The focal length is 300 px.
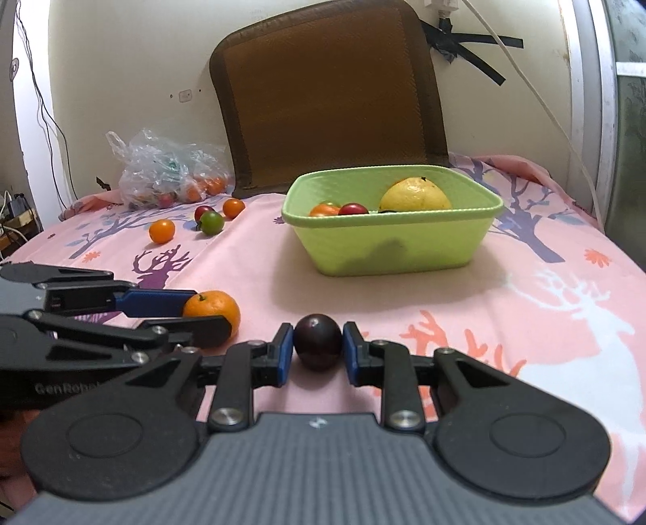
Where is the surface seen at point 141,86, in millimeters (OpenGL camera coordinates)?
(-394, 390, -515)

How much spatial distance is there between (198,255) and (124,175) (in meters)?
0.39

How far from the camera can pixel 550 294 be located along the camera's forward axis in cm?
16.8

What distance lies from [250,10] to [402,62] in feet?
0.97

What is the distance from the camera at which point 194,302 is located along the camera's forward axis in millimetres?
169

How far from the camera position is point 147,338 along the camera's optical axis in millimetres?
110

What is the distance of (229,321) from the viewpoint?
0.17 m

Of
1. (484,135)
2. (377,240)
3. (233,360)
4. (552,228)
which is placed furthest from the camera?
(484,135)

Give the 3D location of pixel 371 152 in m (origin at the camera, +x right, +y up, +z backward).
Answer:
(0.091, 0.175, -0.471)

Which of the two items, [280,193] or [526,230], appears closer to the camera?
[526,230]

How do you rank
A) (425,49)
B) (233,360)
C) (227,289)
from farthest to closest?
(425,49)
(227,289)
(233,360)

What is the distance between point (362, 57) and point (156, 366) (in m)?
0.49

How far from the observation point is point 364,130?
0.46 metres

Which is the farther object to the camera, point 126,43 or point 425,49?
point 126,43

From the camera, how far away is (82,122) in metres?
0.59

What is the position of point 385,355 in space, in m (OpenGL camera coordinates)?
(0.022, -0.031, -0.091)

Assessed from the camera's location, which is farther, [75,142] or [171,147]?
[75,142]

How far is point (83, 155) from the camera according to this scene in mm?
644

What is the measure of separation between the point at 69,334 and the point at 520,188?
547 millimetres

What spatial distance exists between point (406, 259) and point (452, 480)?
182 mm

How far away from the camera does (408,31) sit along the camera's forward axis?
360 mm

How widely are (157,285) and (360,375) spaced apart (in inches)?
8.70

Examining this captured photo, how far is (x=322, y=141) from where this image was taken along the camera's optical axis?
19.07 inches
